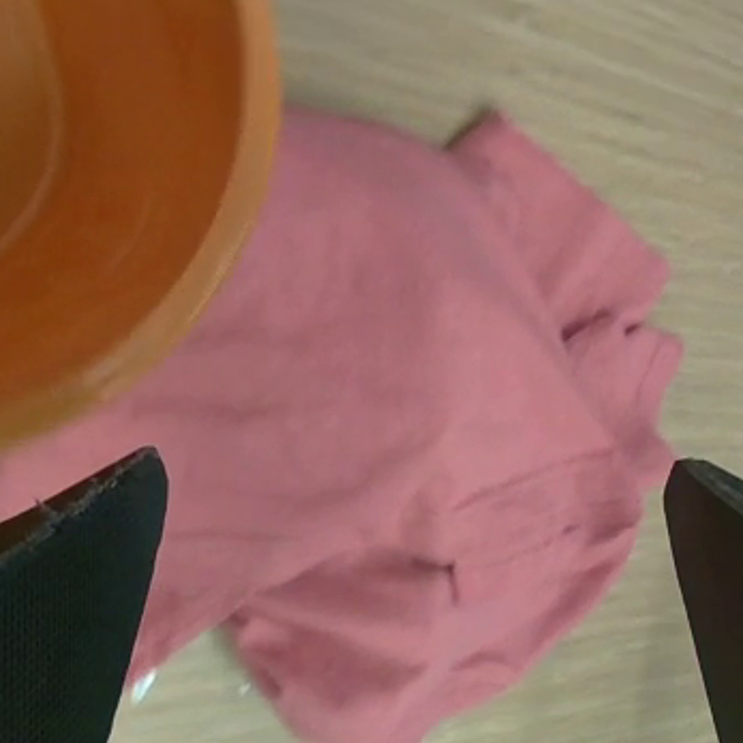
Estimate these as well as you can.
Considering only the image's vertical axis, to reach the pink t-shirt seen at [399, 465], which way does the basket seen at [13, 165] need to move?
(1) up (2) down
2
Which horizontal direction in the frame leads the basket seen at [13, 165] to the pink t-shirt seen at [399, 465]?
(1) left (2) right
2
Does 11 centimetres of forward motion undershoot the basket seen at [13, 165], in terms of where the gripper's fingertips end up?
(1) Yes (2) No
1
